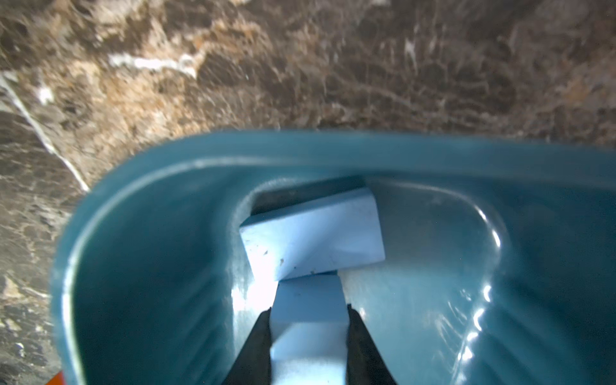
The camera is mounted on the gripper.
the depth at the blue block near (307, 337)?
3.1 in
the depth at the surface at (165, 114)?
4.1 in
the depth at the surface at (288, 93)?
3.8 in
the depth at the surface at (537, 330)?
3.5 in
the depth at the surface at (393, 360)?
4.9 in
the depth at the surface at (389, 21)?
3.4 in
